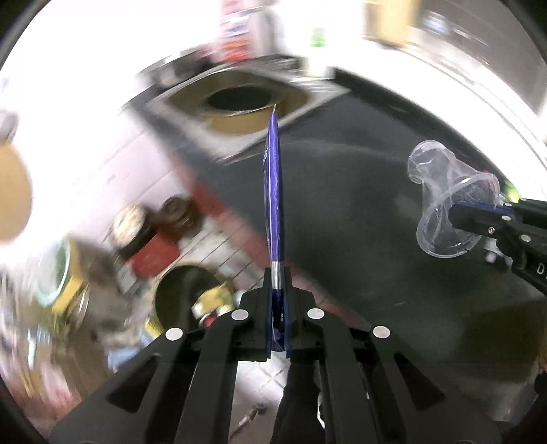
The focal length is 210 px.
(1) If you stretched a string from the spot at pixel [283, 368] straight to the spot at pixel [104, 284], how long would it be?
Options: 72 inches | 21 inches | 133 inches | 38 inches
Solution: 38 inches
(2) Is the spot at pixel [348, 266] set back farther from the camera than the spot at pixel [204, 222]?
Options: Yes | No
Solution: No
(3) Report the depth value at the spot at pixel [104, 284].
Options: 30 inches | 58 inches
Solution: 30 inches
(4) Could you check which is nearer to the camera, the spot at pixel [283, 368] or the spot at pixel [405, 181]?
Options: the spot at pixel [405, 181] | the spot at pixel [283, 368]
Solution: the spot at pixel [405, 181]
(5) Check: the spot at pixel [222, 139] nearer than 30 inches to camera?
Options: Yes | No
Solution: Yes
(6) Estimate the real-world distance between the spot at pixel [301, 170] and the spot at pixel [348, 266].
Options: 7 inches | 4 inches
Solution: 7 inches
